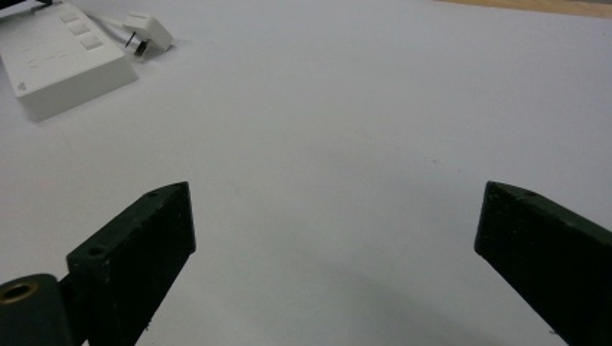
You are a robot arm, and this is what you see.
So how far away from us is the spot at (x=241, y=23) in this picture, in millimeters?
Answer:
About 346mm
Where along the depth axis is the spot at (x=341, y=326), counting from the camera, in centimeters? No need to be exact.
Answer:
About 13cm
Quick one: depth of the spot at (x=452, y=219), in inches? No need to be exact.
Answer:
About 6in
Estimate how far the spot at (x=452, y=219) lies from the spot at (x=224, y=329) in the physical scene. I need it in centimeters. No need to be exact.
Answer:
About 12cm
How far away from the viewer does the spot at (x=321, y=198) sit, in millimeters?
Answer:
About 176mm
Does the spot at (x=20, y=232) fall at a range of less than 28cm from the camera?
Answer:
Yes
